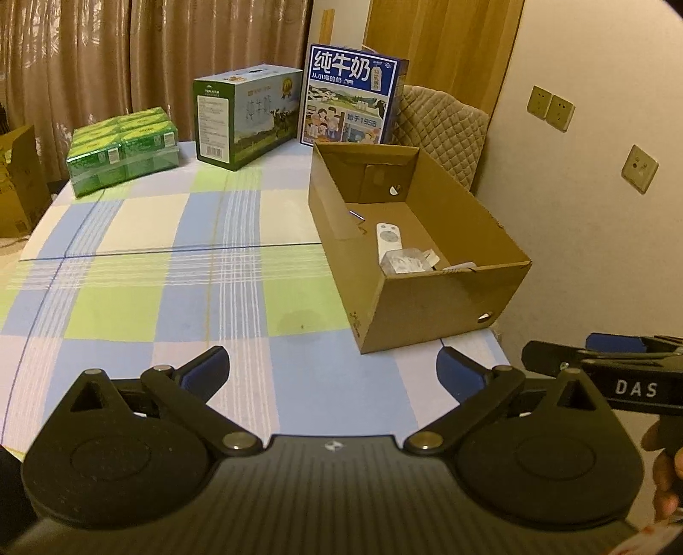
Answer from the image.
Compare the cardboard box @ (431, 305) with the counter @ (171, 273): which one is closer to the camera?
The cardboard box
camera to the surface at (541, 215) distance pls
Roughly 78.9 cm
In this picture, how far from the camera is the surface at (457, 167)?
Roughly 93.9 cm
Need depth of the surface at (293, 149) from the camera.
Roughly 79.2 cm
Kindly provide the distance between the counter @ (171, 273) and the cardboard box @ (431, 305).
Roughly 36.3 cm
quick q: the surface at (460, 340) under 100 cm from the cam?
Yes
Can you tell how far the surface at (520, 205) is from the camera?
Roughly 86.8 cm
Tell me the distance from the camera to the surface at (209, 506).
Roughly 4.0 cm
